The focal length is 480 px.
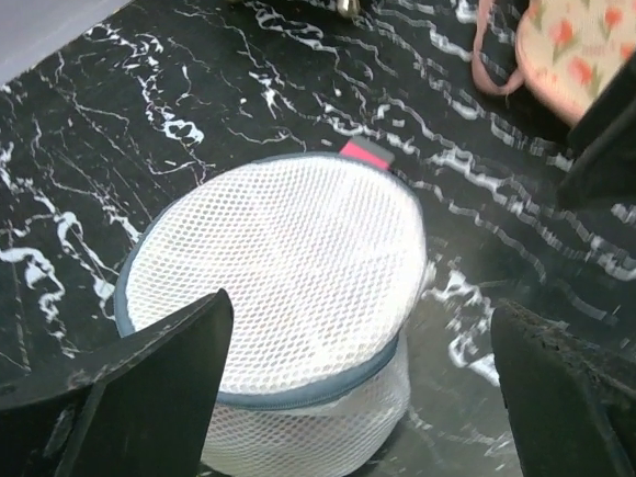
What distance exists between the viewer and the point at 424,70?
1.502 ft

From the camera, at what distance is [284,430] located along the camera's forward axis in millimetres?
234

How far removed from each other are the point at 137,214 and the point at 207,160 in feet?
0.247

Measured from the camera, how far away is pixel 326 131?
0.438 meters

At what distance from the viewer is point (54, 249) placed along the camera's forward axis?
411 mm

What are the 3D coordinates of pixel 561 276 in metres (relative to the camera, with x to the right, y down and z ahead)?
(0.192, 0.030, 0.355)

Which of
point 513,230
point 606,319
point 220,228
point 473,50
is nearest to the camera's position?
point 220,228

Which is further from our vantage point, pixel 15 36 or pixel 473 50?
pixel 15 36

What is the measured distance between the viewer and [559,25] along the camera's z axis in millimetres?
407

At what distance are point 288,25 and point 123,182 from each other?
0.759 ft

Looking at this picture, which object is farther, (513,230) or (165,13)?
(165,13)

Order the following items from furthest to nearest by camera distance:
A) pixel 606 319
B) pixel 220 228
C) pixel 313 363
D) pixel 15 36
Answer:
pixel 15 36 → pixel 606 319 → pixel 220 228 → pixel 313 363

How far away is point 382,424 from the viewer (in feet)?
0.836

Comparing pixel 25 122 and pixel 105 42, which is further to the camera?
pixel 105 42

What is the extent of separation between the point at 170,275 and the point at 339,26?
1.156ft

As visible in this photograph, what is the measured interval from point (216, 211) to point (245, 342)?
3.83 inches

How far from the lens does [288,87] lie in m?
0.465

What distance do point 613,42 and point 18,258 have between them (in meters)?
0.543

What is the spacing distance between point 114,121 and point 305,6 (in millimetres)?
228

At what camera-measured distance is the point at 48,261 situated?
406 mm

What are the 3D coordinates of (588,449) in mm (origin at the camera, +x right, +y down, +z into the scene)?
(48, 38, 79)

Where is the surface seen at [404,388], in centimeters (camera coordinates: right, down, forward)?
(4.9, 8.5, 26.3)

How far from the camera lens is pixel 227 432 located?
0.235 m
